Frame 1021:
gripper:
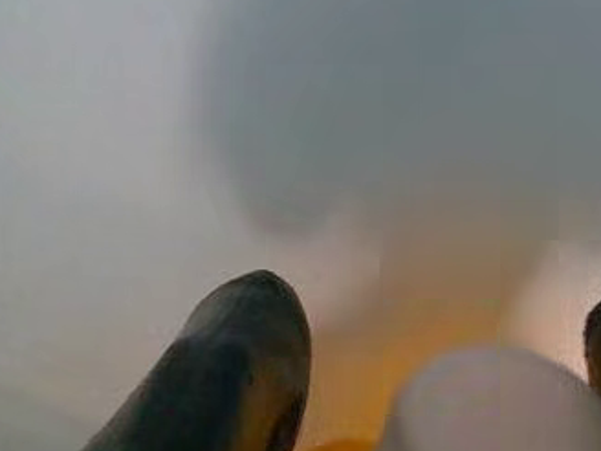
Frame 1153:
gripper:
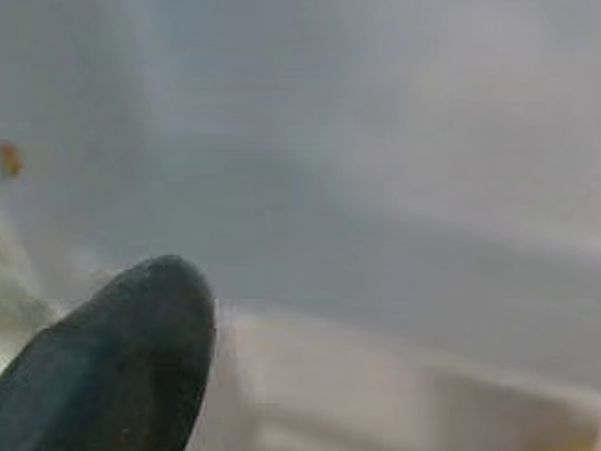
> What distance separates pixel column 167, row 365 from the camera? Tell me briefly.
I'd estimate 8.4 cm.
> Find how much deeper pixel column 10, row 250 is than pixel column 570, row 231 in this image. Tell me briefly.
By about 4.7 cm.
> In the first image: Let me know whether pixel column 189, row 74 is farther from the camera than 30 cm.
No
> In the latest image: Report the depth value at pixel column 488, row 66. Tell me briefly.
About 23.8 cm.
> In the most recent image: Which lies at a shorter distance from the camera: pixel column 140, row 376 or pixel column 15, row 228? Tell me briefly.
Pixel column 140, row 376, I think.
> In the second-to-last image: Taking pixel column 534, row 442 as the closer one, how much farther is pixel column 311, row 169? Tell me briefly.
About 4.2 cm further away.
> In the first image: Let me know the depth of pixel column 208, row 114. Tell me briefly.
The camera is 11.8 cm from pixel column 208, row 114.
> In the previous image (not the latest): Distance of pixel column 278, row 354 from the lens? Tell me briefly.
That's 8.2 cm.
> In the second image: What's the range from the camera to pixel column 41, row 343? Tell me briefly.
That's 7.4 cm.
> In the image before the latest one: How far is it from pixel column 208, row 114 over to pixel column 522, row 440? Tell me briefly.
Looks like 6.9 cm.
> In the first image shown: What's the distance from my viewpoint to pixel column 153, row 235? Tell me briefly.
Roughly 13.2 cm from the viewpoint.
